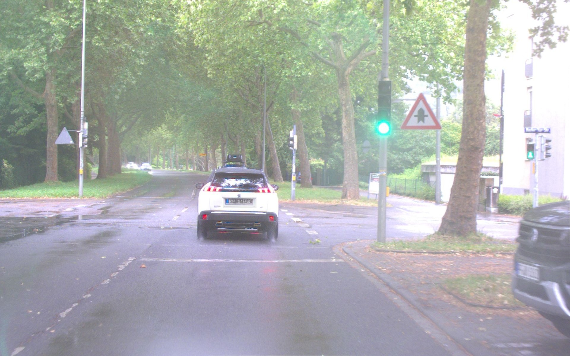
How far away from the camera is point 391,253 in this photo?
18249mm

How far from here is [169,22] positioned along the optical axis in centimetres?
4836

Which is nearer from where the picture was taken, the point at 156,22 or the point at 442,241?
the point at 442,241

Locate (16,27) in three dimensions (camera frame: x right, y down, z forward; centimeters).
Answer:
(-1541, -844, 5881)

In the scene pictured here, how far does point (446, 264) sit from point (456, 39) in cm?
2361

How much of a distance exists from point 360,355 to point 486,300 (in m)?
3.05

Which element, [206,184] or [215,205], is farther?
[206,184]

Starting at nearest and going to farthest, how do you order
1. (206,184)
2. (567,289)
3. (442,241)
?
(567,289) < (442,241) < (206,184)

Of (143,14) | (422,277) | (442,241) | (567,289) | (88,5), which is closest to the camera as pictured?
(567,289)

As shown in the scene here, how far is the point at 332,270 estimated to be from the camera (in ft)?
50.8

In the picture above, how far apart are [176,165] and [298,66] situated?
4046 cm

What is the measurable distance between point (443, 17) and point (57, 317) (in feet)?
97.0

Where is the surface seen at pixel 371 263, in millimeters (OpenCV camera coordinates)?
(1421, 1423, 16342)

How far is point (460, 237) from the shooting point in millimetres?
21238

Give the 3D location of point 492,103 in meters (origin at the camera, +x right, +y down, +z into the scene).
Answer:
(4.42, -1.49, 21.47)

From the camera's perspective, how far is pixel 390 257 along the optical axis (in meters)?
17.6

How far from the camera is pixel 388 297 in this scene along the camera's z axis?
39.9ft

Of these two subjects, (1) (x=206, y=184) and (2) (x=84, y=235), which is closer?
(2) (x=84, y=235)

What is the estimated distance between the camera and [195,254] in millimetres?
17962

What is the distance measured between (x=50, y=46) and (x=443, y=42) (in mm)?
18729

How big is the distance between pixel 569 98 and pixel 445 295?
117 feet

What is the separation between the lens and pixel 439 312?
35.4 feet

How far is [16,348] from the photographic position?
858cm
